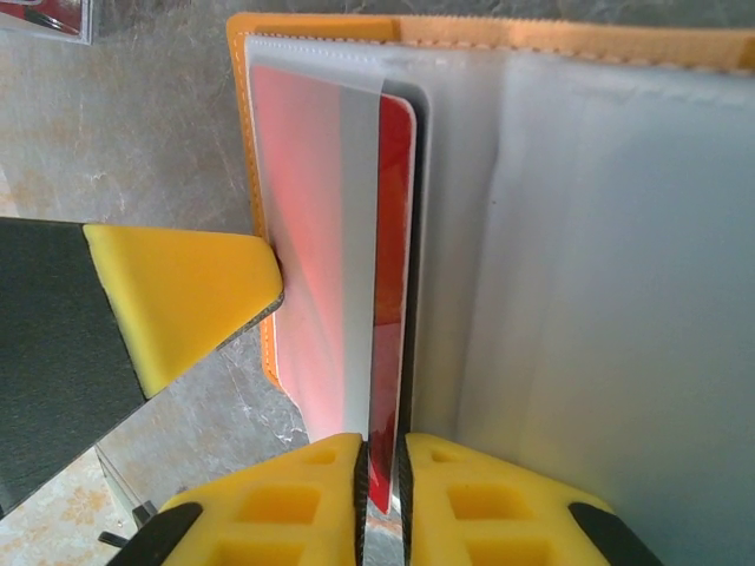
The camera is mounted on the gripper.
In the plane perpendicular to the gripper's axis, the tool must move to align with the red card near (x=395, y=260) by 0.2 centimetres to the right and 4.3 centimetres up.
